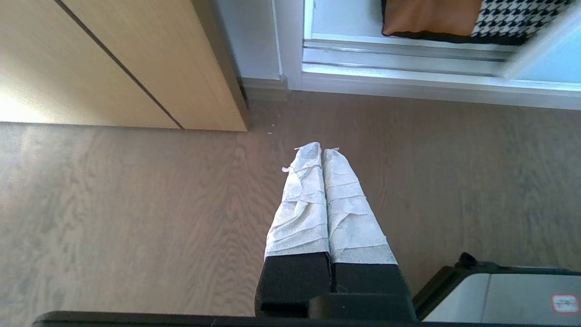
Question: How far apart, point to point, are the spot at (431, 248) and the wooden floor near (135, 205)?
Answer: 0.68 m

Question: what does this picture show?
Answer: it's a view down at a wood-look floor, with a gripper whose two fingers are wrapped in white tape, a light wood panel at the upper left and a white frame at the upper right.

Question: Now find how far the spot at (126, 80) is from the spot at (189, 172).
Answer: 0.26 m

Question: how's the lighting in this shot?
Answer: it's fairly well lit, with a bright glare on the left side.

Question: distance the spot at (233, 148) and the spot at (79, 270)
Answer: 0.43 m

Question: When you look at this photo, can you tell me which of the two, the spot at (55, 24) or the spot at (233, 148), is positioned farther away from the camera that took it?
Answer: the spot at (233, 148)

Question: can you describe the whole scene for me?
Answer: a black gripper with white-wrapped fingers reaches in from the bottom over a brownish wood-look floor. there's a light wood panel with a dark line at the upper left, and a white frame at the upper right with something brown and black-and-white houndstooth behind it. a black and grey object with a small white label sits in the lower right corner.

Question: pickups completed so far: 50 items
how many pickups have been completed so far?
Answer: 50 items have been picked up so far.

